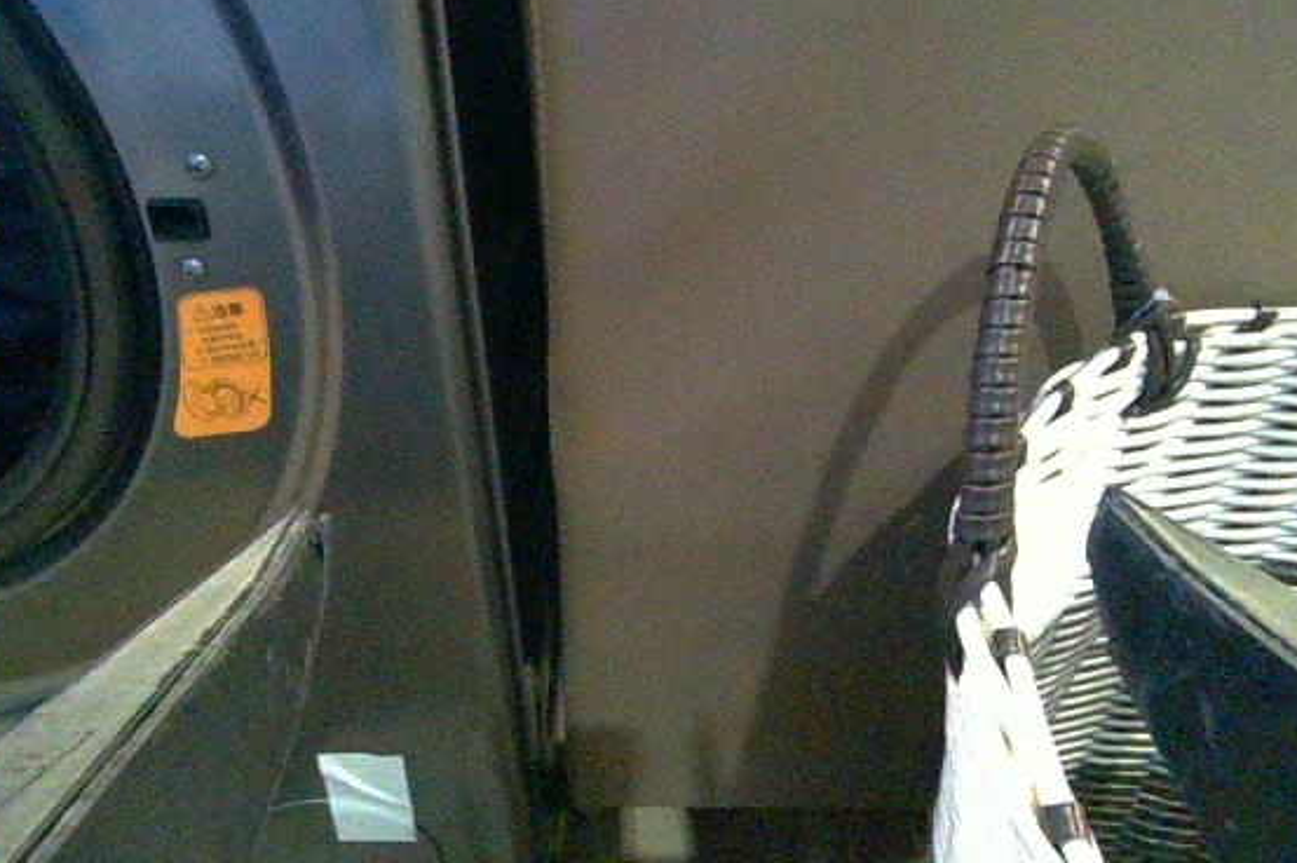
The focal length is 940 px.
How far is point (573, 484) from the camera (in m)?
0.385
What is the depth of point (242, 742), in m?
0.082
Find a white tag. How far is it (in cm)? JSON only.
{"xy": [367, 786], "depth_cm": 45.1}
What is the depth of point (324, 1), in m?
0.267
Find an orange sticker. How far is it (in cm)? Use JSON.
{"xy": [221, 324], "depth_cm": 32.6}
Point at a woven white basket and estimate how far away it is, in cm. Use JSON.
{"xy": [1244, 453], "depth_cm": 34.5}
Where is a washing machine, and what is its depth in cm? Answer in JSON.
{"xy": [170, 310], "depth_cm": 32.5}
